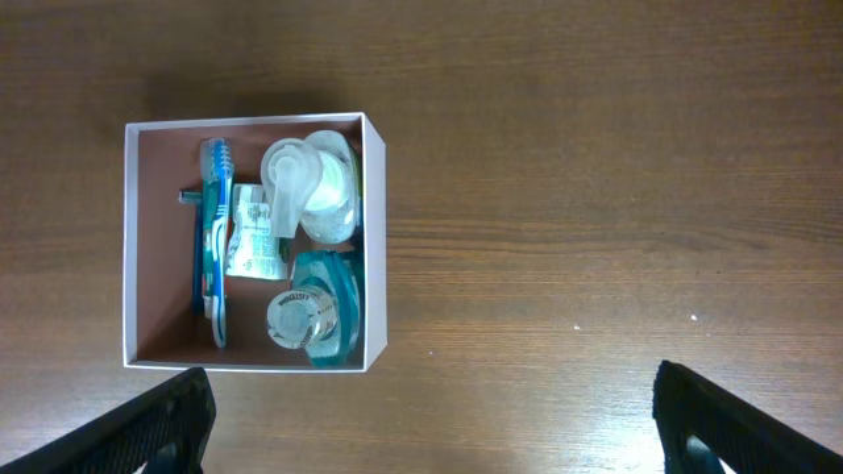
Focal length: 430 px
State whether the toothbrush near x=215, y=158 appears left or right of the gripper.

left

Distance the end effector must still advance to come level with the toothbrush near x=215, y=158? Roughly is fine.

roughly 30 cm

